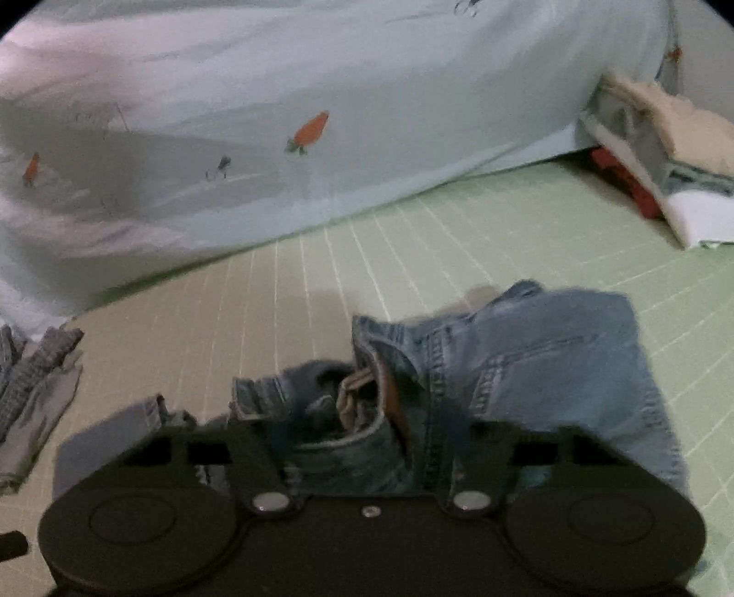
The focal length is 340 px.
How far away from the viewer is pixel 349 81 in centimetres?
34.1

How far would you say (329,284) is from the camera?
0.394 metres

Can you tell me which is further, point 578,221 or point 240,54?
point 578,221

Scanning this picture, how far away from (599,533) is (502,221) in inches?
17.56

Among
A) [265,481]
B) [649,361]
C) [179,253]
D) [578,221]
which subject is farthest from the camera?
[179,253]

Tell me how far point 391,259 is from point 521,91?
0.337 metres

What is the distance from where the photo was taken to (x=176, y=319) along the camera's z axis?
0.408 m

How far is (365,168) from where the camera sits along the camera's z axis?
0.452 m

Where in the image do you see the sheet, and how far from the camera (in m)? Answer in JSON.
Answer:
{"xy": [321, 92], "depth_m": 0.345}

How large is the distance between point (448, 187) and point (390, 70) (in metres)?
0.239

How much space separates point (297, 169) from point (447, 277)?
247mm

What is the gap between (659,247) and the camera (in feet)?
1.093

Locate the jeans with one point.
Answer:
(551, 358)

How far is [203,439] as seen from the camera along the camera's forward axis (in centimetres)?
7.7

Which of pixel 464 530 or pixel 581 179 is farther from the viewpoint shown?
pixel 581 179

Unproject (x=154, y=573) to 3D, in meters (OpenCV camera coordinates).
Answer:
(-0.032, 0.037, 0.032)

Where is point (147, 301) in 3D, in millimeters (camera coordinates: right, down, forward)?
(-364, -30, 465)

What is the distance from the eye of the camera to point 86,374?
0.364 meters

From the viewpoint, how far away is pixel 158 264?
477 mm
